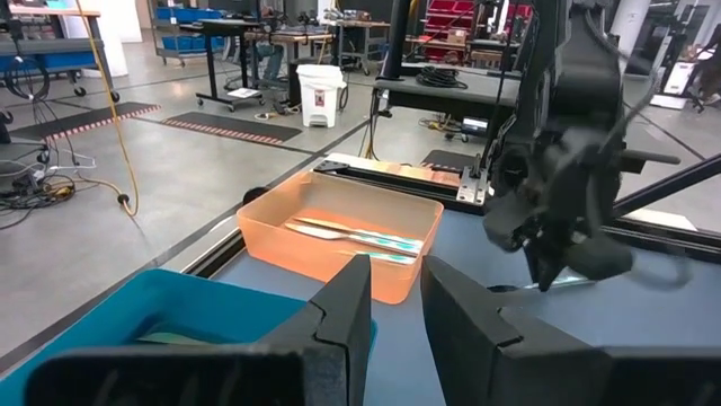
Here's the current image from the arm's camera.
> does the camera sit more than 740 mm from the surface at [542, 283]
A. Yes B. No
B
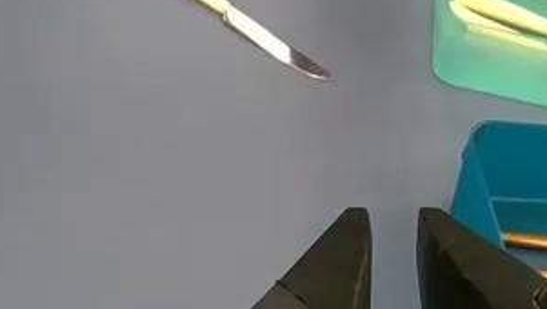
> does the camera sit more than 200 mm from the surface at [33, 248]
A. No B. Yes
B
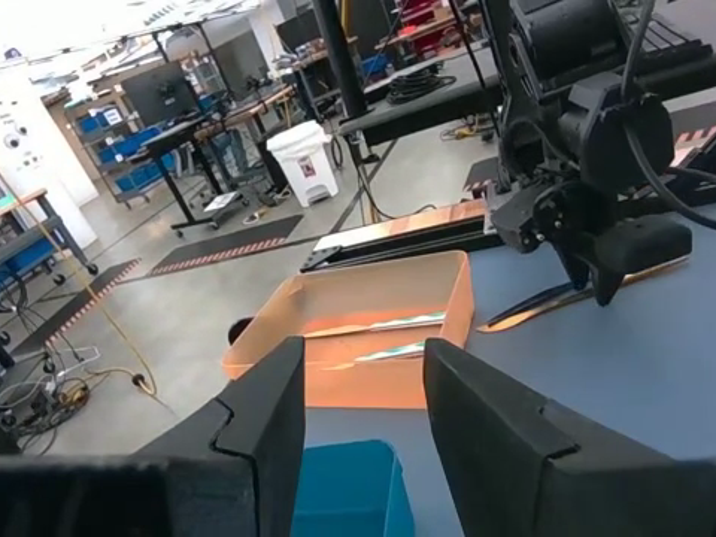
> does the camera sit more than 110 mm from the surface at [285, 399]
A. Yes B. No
B
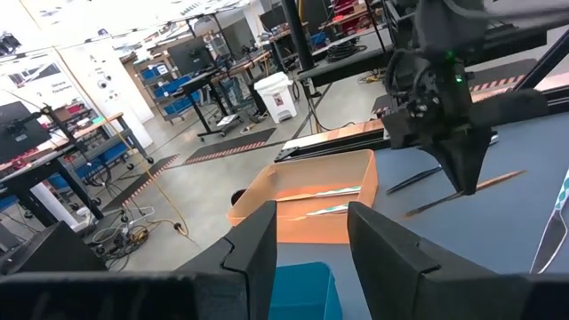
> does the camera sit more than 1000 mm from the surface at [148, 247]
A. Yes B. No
A
